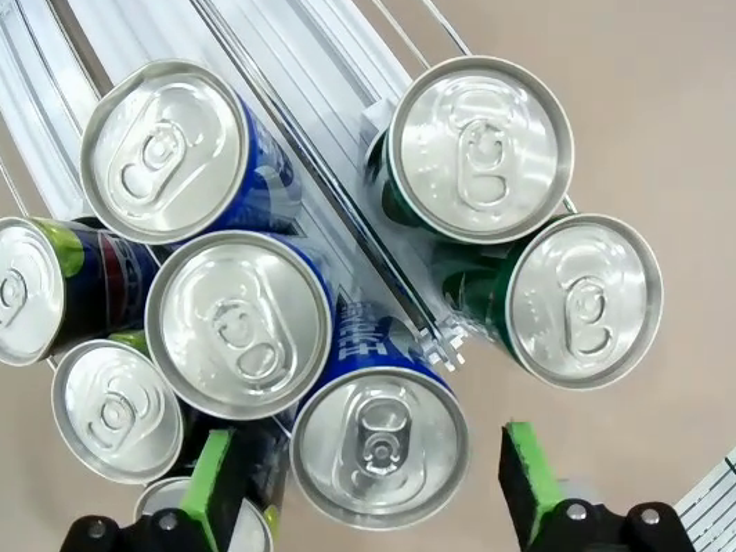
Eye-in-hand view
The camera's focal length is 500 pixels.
I'm wondering how far pixel [13, 271] is from the Sweat can at [378, 444]. Give it in cm. Round it. Don't use digits. Thirteen centimetres
Is pixel [637, 150] more in the foreground than pixel [13, 271]? No
Please verify whether the lens is less than 7.2 centimetres from the Sweat can at [378, 444]. No
